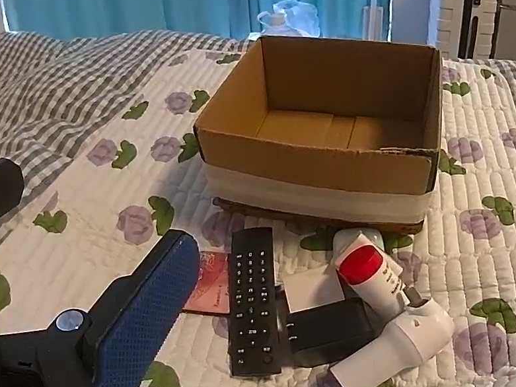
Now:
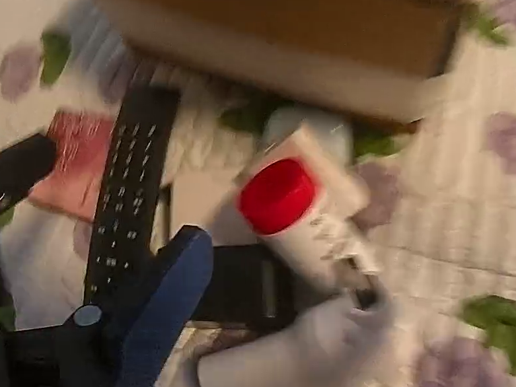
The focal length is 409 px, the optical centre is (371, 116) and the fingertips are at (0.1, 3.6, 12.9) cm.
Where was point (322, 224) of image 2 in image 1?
[388, 273]
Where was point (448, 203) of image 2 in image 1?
[450, 261]
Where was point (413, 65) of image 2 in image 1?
[416, 187]
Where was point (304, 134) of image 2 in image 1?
[363, 236]
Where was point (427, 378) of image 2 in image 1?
[464, 351]
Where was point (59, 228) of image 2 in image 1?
[201, 322]
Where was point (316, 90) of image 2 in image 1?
[362, 214]
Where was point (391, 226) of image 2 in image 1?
[419, 281]
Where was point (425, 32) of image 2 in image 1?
[419, 169]
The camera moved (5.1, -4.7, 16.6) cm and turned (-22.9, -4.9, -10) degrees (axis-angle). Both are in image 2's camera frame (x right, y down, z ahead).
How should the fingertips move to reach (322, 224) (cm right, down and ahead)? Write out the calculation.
In image 1: (388, 273)
Lens distortion: too large to triangulate
Depth ≈ 16.7 cm
Right of the camera = (x - centre x) × depth / focal length = (322 - 371) × 16.7 / 409 = -2.0 cm
Down from the camera = (y - centre y) × depth / focal length = (224 - 116) × 16.7 / 409 = 4.4 cm
Offset = (right, down, depth) - fingertips = (-2.0, 4.4, 16.7) - (0.1, 3.6, 12.9) = (-2.1, 0.8, 3.8) cm
Between the fingers? no
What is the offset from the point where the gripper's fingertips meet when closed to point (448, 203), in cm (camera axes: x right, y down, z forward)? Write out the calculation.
In image 1: (450, 261)
Lens distortion: too large to triangulate
Depth ≈ 21.0 cm
Right of the camera ≈ 4.1 cm
Down from the camera ≈ 4.6 cm
Offset = (right, down, depth) - fingertips = (4.1, 4.6, 21.0) - (0.1, 3.6, 12.9) = (4.0, 1.0, 8.1) cm
Between the fingers? no
